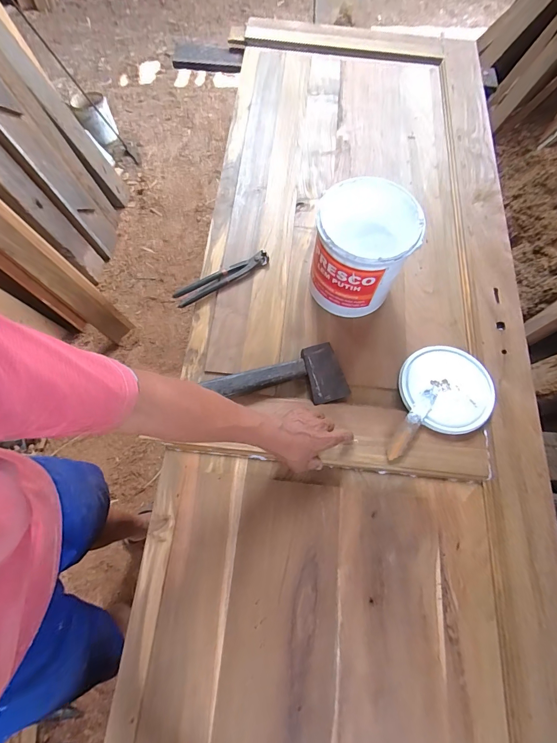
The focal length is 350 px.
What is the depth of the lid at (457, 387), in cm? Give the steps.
Endpoints: (398, 390), (495, 390)
Real size ≈ 18.5 cm
Size in pixels = 495 - 398 = 97 px
Depth = focal length × real size / size in pixels = 350 × 18.5 / 97 = 66.8 cm
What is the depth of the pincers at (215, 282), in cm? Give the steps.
Endpoints: (179, 300), (268, 255)
Real size ≈ 21.5 cm
Size in pixels = √((268 - 179)² + (300 - 255)²) = 100 px
Depth = focal length × real size / size in pixels = 350 × 21.5 / 100 = 75.2 cm
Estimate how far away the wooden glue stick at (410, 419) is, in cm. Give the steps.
Endpoints: (436, 386), (388, 461)
Real size ≈ 16.4 cm
Size in pixels = √((436 - 388)² + (461 - 386)²) = 89 px
Depth = focal length × real size / size in pixels = 350 × 16.4 / 89 = 64.5 cm
